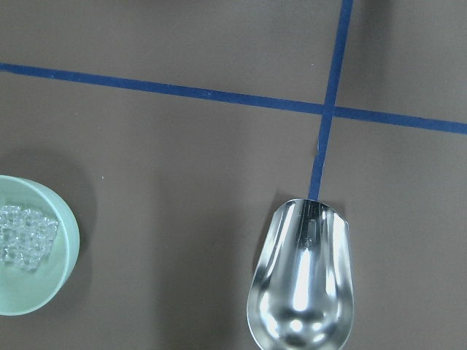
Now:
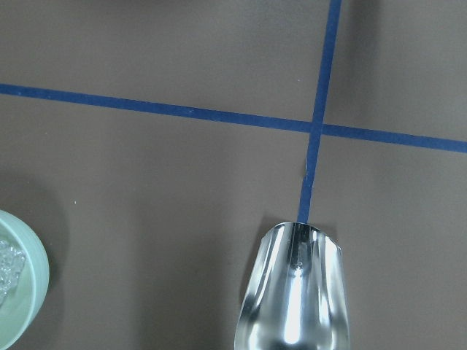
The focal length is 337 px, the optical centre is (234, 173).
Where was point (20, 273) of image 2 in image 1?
[52, 241]
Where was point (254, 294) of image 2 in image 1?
[265, 265]
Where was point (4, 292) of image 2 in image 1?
[38, 257]
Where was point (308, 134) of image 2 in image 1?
[320, 116]
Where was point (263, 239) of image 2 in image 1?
[274, 214]
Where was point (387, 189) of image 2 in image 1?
[394, 169]
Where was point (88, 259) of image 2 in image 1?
[114, 229]
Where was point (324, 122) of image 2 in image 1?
[336, 104]
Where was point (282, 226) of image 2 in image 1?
[293, 202]
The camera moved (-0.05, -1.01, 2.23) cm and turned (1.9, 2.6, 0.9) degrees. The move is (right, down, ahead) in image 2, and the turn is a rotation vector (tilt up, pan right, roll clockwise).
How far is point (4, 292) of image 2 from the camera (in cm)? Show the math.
In image 1: (38, 257)
Lens distortion: small
Without the rotation = (38, 257) rotated by (-1.9, -2.6, -0.9) degrees = (17, 275)
Shift in y = 275 − 292 = -17 px
Pixels from centre = 275 − 173 = 102 px
Depth = (focal length × move down − pixels from centre × move ahead) / shift = (337 × (-1.01) − 102 × 2.23) / (-17) = (-340.37 − 227.46) / (-17) = -567.83 / (-17) = 33.4 cm
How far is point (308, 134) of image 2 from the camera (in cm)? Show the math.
In image 1: (320, 116)
Lens distortion: small
Without the rotation = (320, 116) rotated by (-1.9, -2.6, -0.9) degrees = (303, 127)
Shift in y = 127 − 134 = -7 px, too small to triangulate
Estimated depth ≈ 31.5 cm
